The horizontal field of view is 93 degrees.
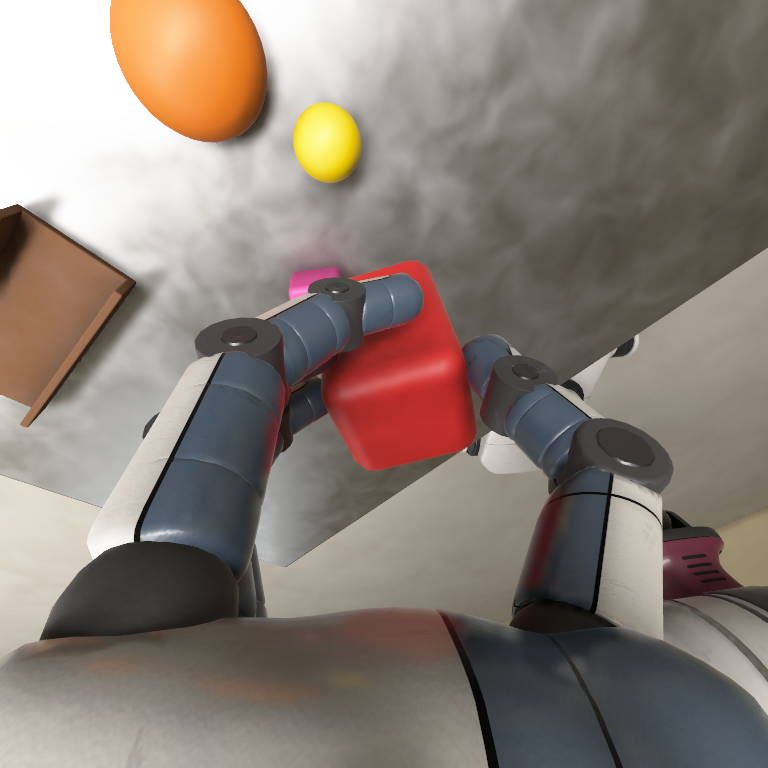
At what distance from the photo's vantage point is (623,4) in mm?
284

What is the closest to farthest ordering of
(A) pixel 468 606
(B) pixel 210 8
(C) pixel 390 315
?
(C) pixel 390 315 → (B) pixel 210 8 → (A) pixel 468 606

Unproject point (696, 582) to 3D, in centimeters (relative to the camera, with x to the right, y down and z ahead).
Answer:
(47.2, 30.0, 55.1)

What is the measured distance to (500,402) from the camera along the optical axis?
4.38 inches

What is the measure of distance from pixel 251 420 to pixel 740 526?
406.8 cm

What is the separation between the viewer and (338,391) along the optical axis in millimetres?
127

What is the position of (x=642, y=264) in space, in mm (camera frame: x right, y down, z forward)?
(301, -139, 425)

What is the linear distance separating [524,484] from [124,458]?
2112 mm

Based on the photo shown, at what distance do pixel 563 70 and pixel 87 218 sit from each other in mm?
429

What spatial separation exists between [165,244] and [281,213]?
0.114m

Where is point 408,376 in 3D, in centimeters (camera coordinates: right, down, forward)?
(0.8, -0.3, 12.4)

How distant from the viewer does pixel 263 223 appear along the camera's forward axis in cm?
34.5

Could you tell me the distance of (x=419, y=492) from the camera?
6.827 feet

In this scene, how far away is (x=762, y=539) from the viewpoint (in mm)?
2704

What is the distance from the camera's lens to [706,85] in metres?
0.324

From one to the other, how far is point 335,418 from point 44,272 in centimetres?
37.9

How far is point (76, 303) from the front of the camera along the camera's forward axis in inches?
14.15

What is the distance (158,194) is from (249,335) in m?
0.335

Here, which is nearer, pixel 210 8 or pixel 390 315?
pixel 390 315

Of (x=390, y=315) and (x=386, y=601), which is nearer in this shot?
(x=390, y=315)

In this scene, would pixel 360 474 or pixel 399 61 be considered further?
pixel 360 474

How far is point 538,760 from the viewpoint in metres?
0.024

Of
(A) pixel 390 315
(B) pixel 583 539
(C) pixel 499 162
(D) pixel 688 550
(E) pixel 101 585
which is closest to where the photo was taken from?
(E) pixel 101 585
